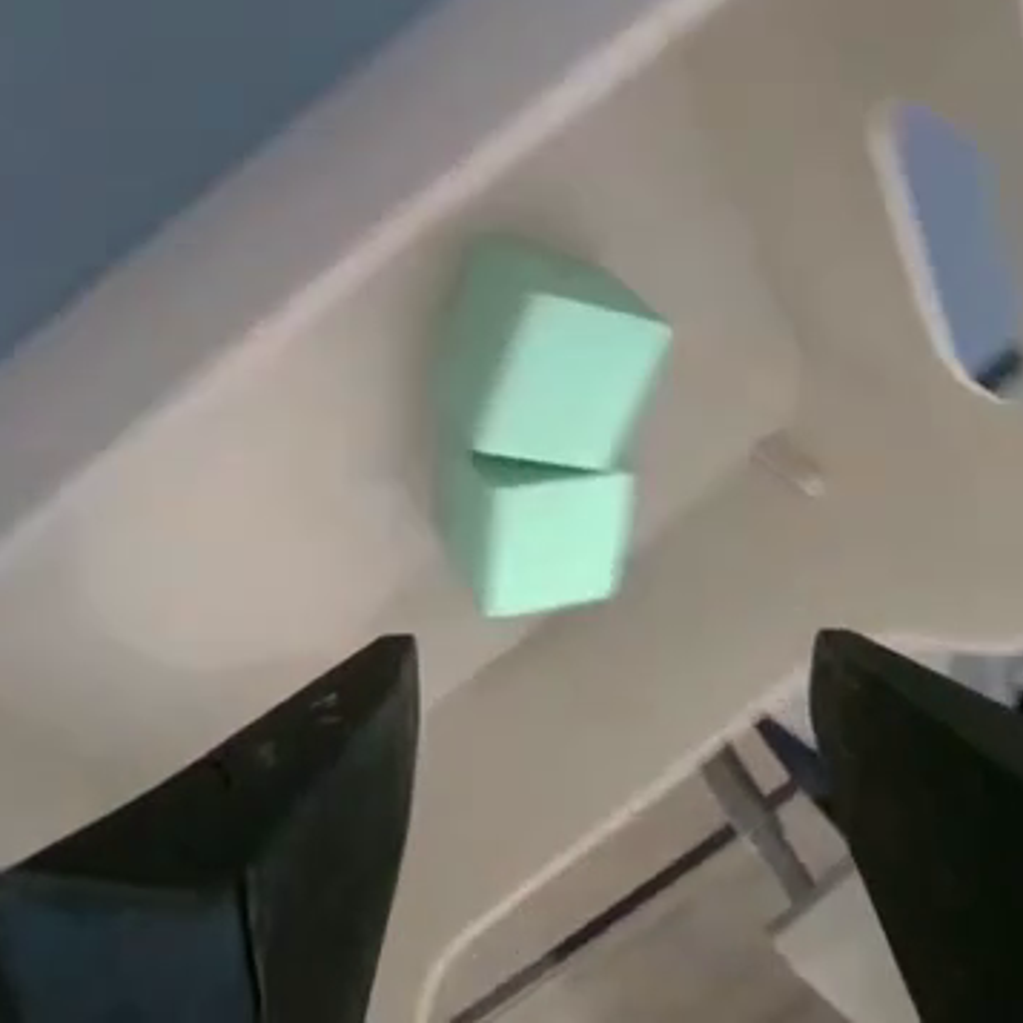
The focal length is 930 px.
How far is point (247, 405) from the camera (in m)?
0.17
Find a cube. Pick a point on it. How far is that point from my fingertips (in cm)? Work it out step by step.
Where the fingertips would meet: at (612, 678), depth ≈ 11.0 cm
Cube: at (554, 336), depth ≈ 16.1 cm
Forward = object depth − fingertip depth = 16.1 − 11.0 = 5.1 cm
Right of the fingertips ≈ -0.5 cm
Down from the fingertips ≈ -5.0 cm
Total distance = √(forward² + right² + down²) = √(5.1² + (-0.5)² + (-5.0)²) = 7.2 cm
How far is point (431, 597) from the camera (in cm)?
21.7
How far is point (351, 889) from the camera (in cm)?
7.9
